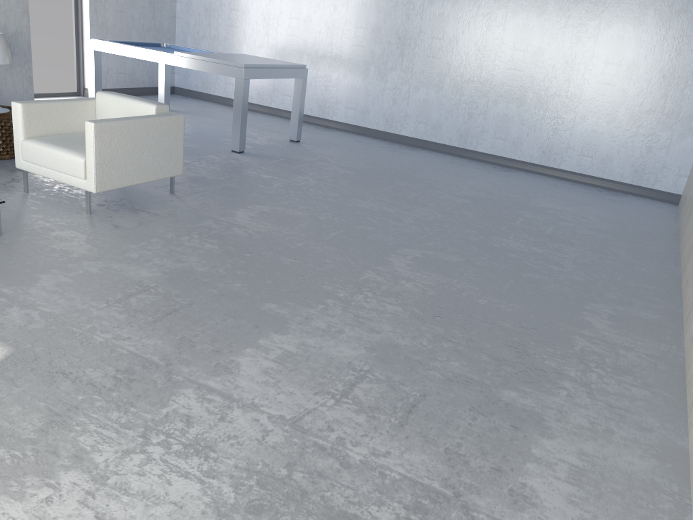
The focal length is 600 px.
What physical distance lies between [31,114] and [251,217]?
1.56 m

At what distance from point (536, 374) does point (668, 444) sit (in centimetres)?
57

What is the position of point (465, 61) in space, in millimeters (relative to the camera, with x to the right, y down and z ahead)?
(1405, -2329, 7060)

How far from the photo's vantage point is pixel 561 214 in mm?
5393

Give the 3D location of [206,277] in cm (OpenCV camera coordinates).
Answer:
(-74, 9, 317)

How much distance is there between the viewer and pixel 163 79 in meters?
7.53

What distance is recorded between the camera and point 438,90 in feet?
23.9

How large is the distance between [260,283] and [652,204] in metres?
4.85

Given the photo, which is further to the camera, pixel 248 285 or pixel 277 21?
pixel 277 21

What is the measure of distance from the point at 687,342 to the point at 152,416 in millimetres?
2653

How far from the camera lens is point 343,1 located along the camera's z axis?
7.55m

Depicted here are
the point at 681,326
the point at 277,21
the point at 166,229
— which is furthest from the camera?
the point at 277,21

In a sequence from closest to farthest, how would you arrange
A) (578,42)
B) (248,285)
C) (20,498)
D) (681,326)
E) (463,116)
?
(20,498) → (248,285) → (681,326) → (578,42) → (463,116)

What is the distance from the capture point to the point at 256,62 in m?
6.06

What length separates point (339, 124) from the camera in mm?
8031

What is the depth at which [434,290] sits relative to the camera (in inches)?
134

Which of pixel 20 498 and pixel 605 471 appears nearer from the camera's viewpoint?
pixel 20 498

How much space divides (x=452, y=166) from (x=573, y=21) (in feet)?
6.47

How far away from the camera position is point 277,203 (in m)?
4.58

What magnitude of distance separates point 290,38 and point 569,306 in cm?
595

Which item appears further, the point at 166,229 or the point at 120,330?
the point at 166,229

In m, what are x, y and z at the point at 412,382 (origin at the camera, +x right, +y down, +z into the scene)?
(0.27, 0.51, 2.48)

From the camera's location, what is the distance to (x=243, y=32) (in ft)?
27.4
